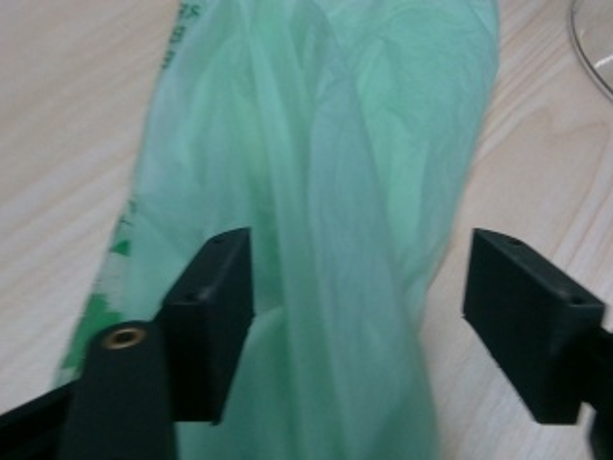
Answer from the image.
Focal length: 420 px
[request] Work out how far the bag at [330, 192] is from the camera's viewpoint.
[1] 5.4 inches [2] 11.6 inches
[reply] [1]
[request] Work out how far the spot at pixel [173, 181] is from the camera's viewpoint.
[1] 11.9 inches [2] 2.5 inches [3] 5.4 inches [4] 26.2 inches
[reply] [3]
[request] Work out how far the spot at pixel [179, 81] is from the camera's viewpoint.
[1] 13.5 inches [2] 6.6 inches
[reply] [2]
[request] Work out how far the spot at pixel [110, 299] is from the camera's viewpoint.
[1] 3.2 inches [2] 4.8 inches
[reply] [2]
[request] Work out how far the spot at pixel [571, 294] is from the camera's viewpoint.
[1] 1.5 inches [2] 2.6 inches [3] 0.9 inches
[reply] [2]
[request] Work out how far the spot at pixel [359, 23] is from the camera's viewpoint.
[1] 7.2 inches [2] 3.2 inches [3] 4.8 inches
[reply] [1]
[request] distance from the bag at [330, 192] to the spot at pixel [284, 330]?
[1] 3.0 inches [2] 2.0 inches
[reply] [2]
